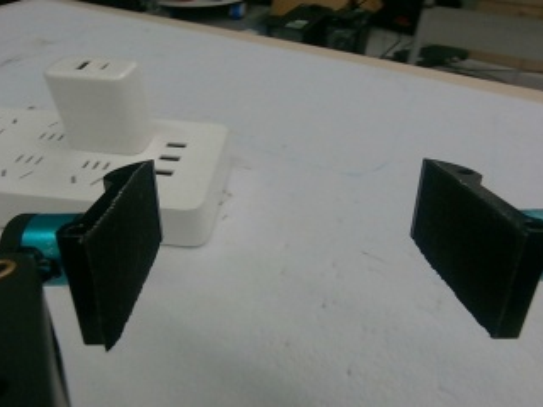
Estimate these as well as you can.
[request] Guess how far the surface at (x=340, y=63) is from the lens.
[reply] About 412 mm.
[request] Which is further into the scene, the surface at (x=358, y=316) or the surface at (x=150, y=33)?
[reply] The surface at (x=150, y=33).
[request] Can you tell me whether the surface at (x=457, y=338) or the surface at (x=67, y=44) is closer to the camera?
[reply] The surface at (x=457, y=338).
